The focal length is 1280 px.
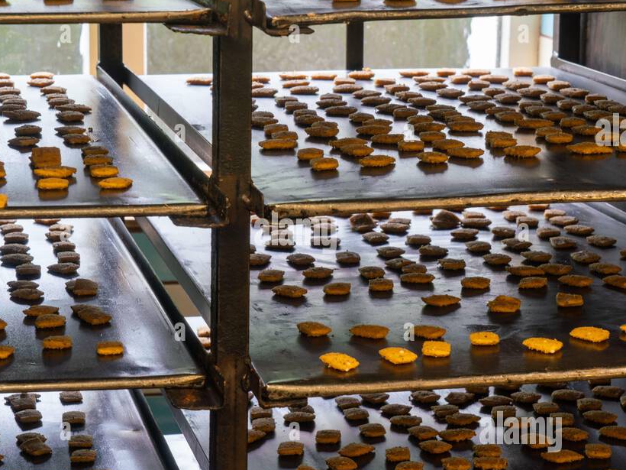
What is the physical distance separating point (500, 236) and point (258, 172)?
45.8 inches

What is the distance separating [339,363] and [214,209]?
0.43 metres

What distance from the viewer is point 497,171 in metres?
2.92

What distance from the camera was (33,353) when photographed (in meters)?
2.81

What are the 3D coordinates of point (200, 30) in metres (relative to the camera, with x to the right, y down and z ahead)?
(-0.22, -0.41, 2.56)

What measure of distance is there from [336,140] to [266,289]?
17.3 inches

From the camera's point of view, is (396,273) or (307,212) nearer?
(307,212)

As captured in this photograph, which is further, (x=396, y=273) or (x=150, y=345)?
(x=396, y=273)

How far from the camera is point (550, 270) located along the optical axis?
11.3 feet

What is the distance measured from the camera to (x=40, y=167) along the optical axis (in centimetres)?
290

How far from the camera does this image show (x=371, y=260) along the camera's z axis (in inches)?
141

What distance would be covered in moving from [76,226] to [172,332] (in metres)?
1.09

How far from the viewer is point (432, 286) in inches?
133

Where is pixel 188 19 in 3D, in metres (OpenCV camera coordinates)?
(-0.25, -0.43, 2.56)

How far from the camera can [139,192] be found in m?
2.73

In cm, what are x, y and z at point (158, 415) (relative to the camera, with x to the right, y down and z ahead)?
(-68, 79, 563)

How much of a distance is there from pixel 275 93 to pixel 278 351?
131 centimetres

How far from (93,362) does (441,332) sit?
0.80 metres

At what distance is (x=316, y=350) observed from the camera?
9.45ft

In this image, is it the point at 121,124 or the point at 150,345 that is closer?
the point at 150,345

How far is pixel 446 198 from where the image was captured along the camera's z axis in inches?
104
